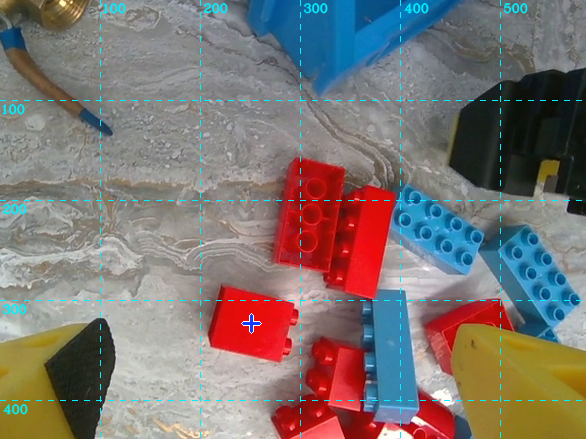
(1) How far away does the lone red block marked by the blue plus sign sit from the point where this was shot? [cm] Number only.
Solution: 21.0
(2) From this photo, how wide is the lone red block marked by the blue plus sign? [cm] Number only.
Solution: 4.2
